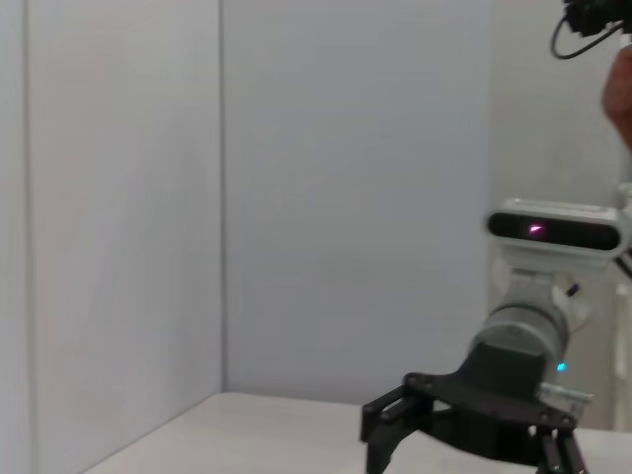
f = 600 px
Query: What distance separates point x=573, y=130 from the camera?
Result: Point x=573, y=130 sits about 1.298m away.
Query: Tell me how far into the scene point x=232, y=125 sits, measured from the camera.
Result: The depth is 0.868m.
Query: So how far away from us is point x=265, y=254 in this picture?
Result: Somewhere near 0.874m.
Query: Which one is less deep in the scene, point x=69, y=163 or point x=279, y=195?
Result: Point x=69, y=163, I think.
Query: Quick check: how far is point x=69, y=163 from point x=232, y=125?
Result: It comes to 0.328m.
